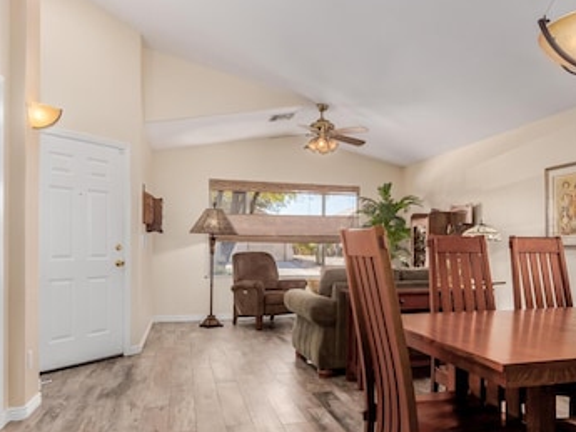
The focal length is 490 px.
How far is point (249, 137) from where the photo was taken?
7.74 m

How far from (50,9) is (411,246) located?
541 centimetres

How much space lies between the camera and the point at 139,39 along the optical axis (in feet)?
18.0

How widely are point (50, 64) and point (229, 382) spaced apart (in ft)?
10.1

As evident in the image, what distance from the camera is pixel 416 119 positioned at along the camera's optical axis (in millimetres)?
5855

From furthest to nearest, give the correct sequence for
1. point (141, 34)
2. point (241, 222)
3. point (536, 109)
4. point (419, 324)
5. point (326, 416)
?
1. point (241, 222)
2. point (141, 34)
3. point (536, 109)
4. point (326, 416)
5. point (419, 324)

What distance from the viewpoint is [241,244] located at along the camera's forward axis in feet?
26.1

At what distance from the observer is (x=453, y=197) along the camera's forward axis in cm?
652

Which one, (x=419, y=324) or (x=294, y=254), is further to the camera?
(x=294, y=254)

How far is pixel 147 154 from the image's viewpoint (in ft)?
21.7

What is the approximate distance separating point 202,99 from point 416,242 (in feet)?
12.0

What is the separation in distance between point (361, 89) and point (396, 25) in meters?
1.48

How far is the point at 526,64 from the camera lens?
3.90 metres

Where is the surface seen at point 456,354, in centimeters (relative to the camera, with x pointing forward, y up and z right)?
(161, -48, 58)

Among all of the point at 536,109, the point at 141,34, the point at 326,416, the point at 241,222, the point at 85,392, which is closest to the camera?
the point at 326,416

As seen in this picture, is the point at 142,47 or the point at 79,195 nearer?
the point at 79,195

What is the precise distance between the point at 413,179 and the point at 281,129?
89.6 inches

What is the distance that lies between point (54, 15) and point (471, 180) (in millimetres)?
4694

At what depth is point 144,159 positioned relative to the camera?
6144mm

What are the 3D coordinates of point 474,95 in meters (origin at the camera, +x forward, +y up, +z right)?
(4.73, 1.17, 1.85)

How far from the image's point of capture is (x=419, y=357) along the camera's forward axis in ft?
13.4

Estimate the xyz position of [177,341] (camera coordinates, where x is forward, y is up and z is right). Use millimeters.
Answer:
(5859, -1466, -1249)

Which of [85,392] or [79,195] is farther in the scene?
[79,195]
